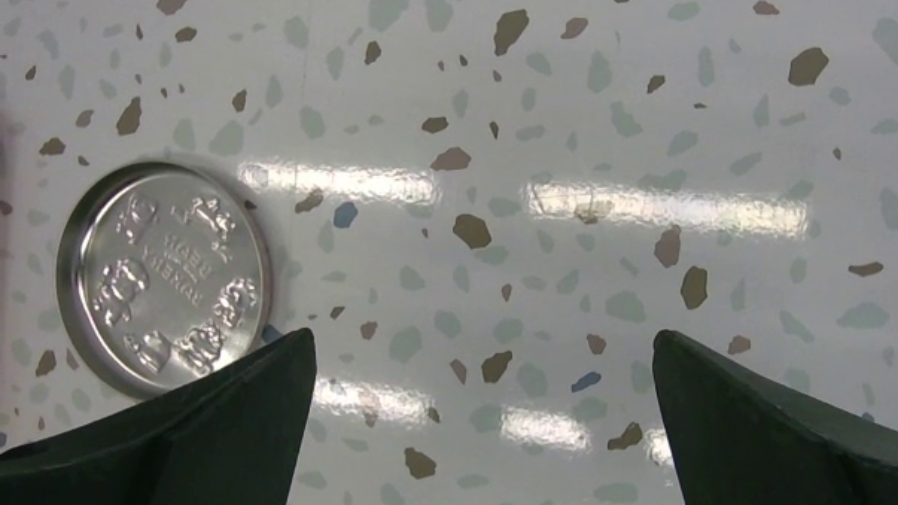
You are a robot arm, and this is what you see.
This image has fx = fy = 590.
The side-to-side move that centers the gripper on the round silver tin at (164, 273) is 7 in to the left.
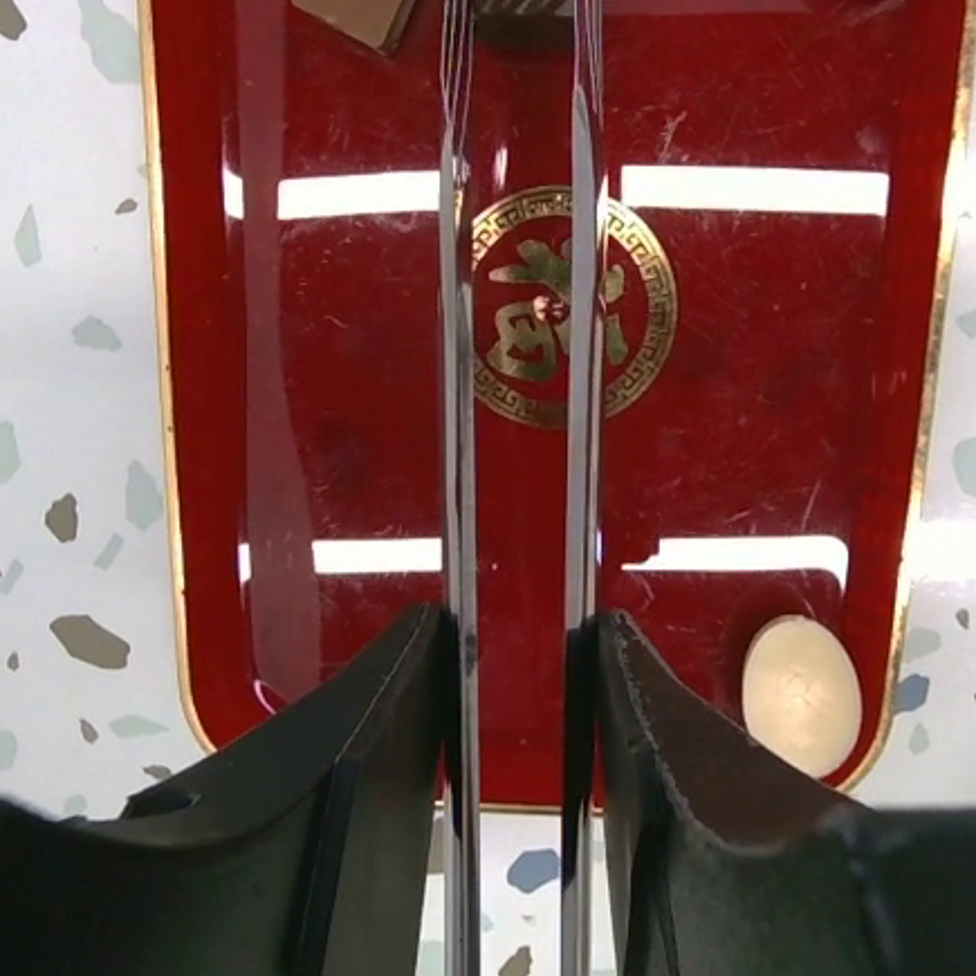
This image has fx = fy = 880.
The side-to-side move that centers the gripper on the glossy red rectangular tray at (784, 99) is 2 in to the right.
